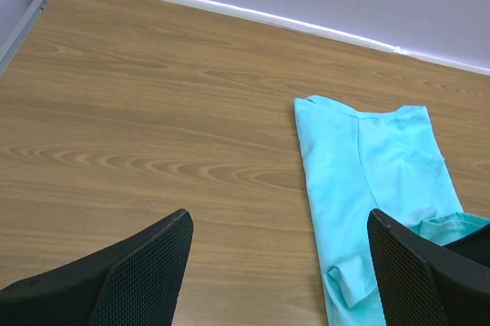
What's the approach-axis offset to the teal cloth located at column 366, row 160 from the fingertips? 240 millimetres
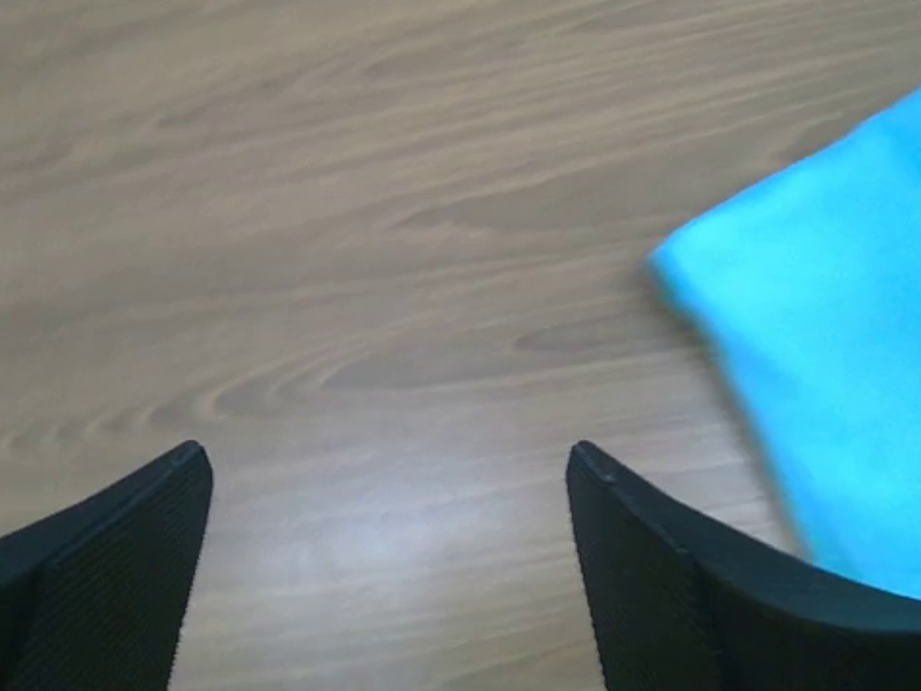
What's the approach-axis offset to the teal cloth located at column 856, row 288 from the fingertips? 153 millimetres
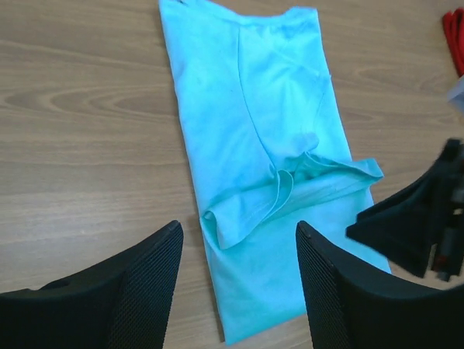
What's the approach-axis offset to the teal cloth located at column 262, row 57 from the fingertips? 291 millimetres
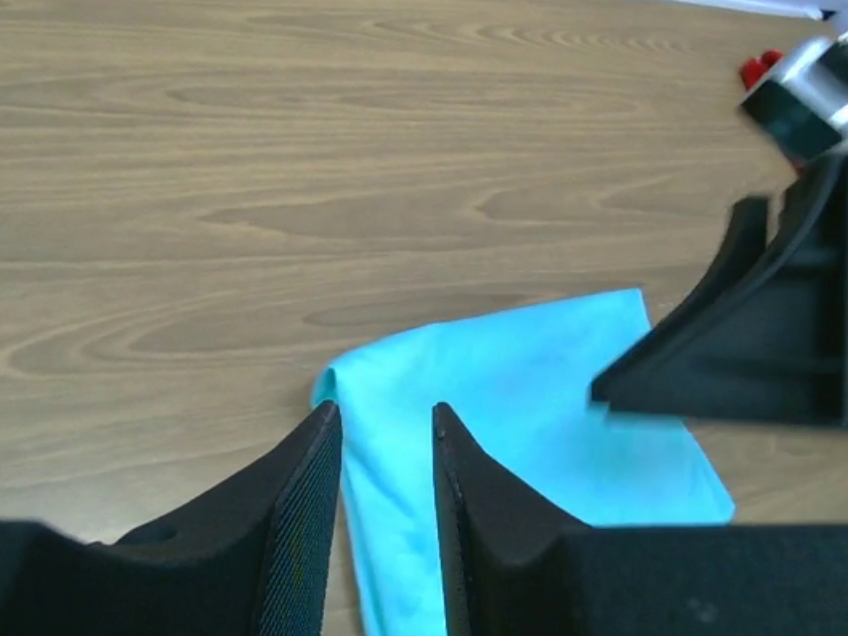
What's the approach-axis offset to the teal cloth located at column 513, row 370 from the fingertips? 148 millimetres
